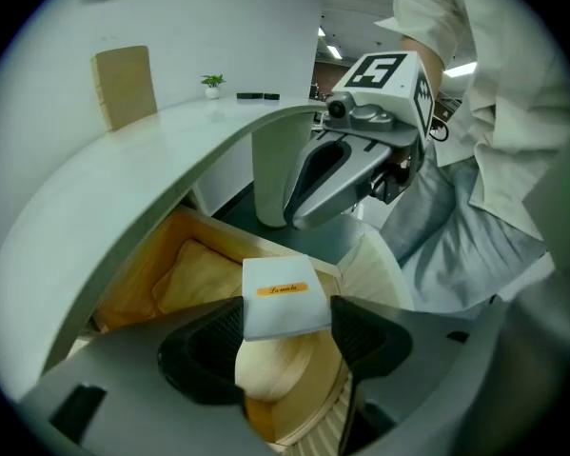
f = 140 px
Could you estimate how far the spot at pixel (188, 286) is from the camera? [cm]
22.1cm.
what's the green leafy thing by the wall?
a small potted plant
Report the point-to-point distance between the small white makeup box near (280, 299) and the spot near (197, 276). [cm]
21.0cm.
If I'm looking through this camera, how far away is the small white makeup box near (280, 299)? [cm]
9.9cm.
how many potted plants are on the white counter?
just one
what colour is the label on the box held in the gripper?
the label is orange.
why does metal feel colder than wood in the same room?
metal conducts heat away from your hand faster than wood does.
